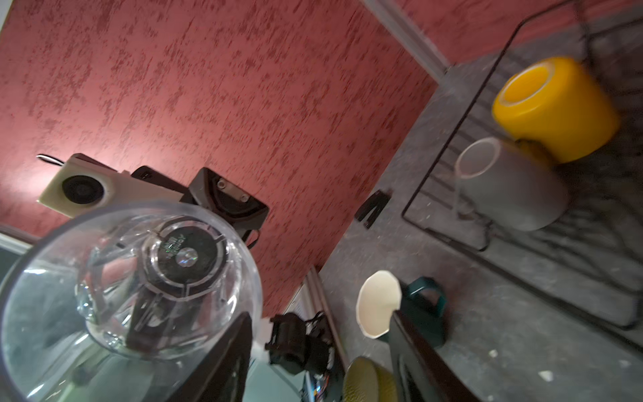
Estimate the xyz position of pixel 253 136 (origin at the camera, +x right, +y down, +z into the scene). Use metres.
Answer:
(-0.187, -0.164, 0.654)

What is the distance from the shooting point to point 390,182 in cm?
63.4

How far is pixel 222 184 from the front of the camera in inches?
7.10

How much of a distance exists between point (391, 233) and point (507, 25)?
0.49 m

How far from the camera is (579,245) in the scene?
255mm

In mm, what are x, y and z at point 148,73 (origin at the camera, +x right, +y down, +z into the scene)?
(-424, -288, 566)

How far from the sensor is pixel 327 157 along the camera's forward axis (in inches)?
28.21

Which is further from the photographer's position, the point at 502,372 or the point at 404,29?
the point at 404,29

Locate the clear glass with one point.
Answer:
(181,255)

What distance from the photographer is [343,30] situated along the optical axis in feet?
2.09

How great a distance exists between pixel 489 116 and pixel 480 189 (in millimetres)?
277

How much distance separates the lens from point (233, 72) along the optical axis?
0.60 metres

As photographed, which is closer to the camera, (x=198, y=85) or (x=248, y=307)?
(x=248, y=307)

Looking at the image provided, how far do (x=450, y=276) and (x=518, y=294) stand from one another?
0.09m

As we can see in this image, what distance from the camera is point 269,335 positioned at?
1.456 feet

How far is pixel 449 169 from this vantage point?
0.47 m

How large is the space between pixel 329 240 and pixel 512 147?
59.6cm

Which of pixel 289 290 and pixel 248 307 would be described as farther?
pixel 289 290
